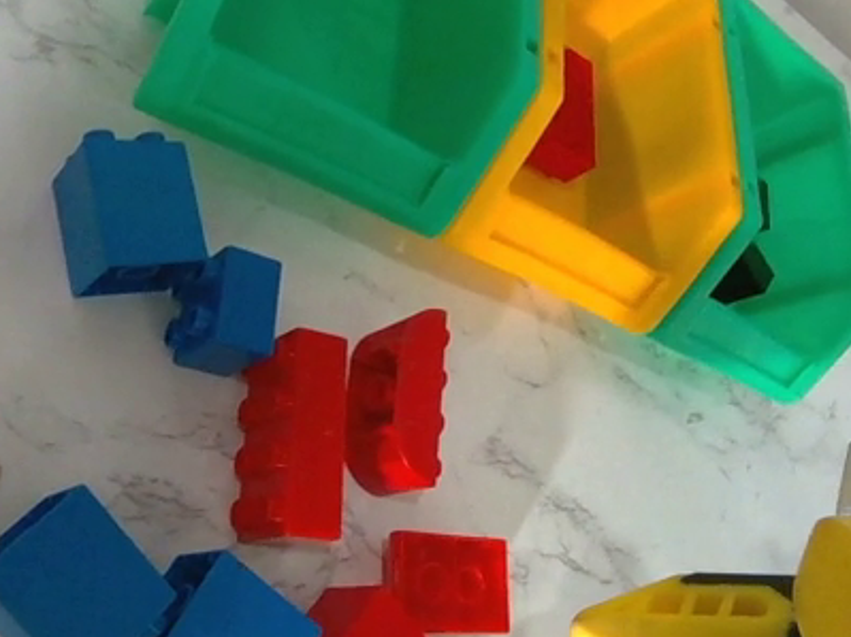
Input: Stitching this image onto the right end of a panorama, would the orange-yellow bin @ <664, 169> sit nearer the stitch line than the far edge?
Output: no
Input: Is the horizontal gap from the orange-yellow bin @ <664, 169> to the left edge bigger than half the image width?
Output: yes
Input: From the camera's view, if a tape measure were pulled out from the blue brick @ <62, 584> to reach the gripper, which way would it extend, right or left?
Output: right
Input: Which side of centre would the blue brick @ <62, 584> appear on in a copy of this photo wrongly mirrored left-to-right twice, right or left?
Output: left
